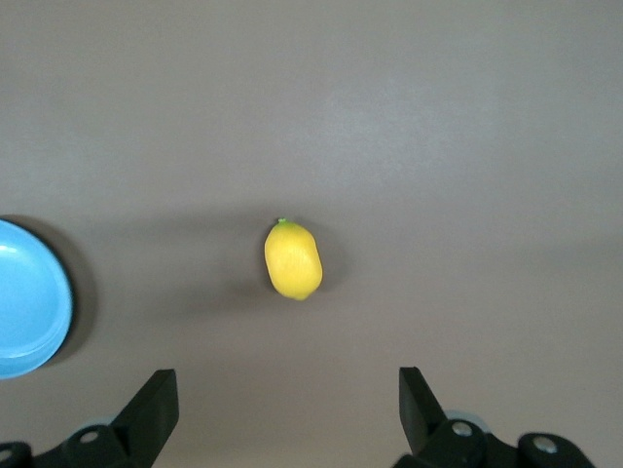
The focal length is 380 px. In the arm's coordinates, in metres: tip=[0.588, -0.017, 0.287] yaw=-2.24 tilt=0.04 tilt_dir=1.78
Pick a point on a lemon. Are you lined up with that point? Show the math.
Lemon: at (290, 253)
Where the gripper would land: (307, 257)
Error right in the image ~ -0.018 m
Error up in the image ~ 0.005 m
Image right, in the arm's axes = (cos(yaw), sin(yaw)) = (cos(-2.24), sin(-2.24)) = (-0.620, -0.784)
Image up, in the arm's axes = (-sin(yaw), cos(yaw)) = (0.784, -0.620)
Move = error right * image right + error up * image up = -0.018 * (-0.620, -0.784) + 0.005 * (0.784, -0.620) = (0.015, 0.011) m
Goal = tip + move = (0.588, -0.017) + (0.015, 0.011) = (0.603, -0.006) m
Length of the move = sqrt(0.015**2 + 0.011**2) = 0.019 m
Lined up (within 0.02 m)? 0.019 < 0.02, so yes
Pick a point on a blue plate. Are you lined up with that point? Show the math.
Blue plate: at (35, 288)
Where the gripper would land: (307, 257)
Error right in the image ~ -0.335 m
Error up in the image ~ -0.043 m
Image right, in the arm's axes = (cos(yaw), sin(yaw)) = (cos(-2.24), sin(-2.24)) = (-0.620, -0.784)
Image up, in the arm's axes = (-sin(yaw), cos(yaw)) = (0.784, -0.620)
Move = error right * image right + error up * image up = -0.335 * (-0.620, -0.784) + (-0.043) * (0.784, -0.620) = (0.174, 0.289) m
Goal = tip + move = (0.588, -0.017) + (0.174, 0.289) = (0.762, 0.272) m
Length of the move = sqrt(0.174**2 + 0.289**2) = 0.337 m
Lined up (within 0.02 m)? 0.337 >= 0.02, so no
